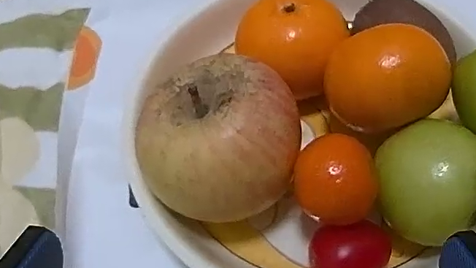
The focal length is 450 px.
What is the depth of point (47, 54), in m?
0.568
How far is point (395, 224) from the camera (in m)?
0.173
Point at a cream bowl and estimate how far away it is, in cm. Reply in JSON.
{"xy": [183, 241], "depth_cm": 17.6}
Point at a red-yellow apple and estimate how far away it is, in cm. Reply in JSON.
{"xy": [215, 139], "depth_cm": 16.5}
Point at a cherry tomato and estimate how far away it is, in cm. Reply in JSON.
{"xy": [348, 255], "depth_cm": 17.0}
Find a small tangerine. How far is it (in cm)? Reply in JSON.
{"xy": [334, 178], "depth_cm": 16.6}
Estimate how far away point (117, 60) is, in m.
0.282
